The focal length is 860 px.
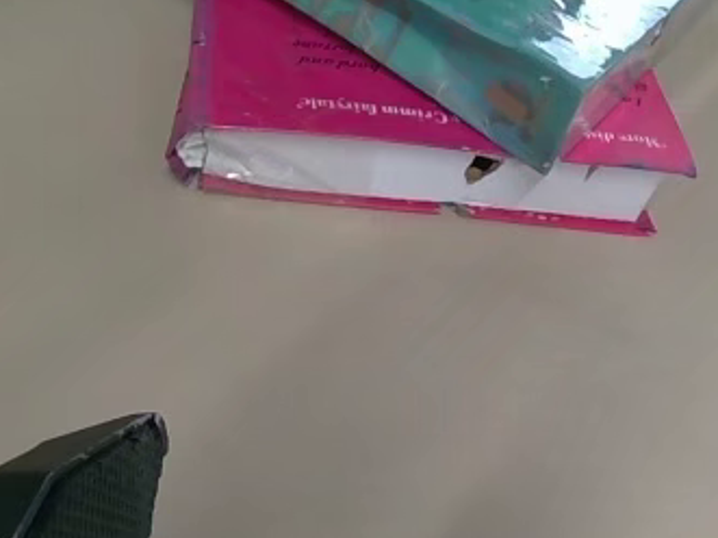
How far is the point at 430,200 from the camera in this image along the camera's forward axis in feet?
0.879

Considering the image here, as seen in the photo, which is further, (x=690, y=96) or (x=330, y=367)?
(x=690, y=96)

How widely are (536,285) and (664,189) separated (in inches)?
3.12

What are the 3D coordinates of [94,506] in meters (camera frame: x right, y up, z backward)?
(-0.025, -0.022, -0.079)

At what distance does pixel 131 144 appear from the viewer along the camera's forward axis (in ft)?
0.855

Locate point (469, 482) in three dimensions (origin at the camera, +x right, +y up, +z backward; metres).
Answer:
(0.027, -0.051, -0.200)

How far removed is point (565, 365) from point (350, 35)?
0.117 meters

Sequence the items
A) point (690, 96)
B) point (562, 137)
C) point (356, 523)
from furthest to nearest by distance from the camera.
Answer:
point (690, 96) > point (562, 137) > point (356, 523)

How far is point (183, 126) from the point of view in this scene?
244 mm

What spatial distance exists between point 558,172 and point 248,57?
99mm

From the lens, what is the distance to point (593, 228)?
11.02 inches

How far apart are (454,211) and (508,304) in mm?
38

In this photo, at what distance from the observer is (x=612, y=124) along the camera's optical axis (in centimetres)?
27.9

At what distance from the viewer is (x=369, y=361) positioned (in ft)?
0.736

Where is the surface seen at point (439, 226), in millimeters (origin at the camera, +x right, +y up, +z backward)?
(25, 13, -267)

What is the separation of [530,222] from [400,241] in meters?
0.046

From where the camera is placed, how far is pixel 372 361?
22.5cm

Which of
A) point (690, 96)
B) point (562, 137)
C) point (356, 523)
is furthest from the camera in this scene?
point (690, 96)

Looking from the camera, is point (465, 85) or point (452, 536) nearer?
point (452, 536)

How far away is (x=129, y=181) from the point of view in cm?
25.0

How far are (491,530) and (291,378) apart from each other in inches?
2.44

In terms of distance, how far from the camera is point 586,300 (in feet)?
0.852

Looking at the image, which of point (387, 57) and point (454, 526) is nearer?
point (454, 526)
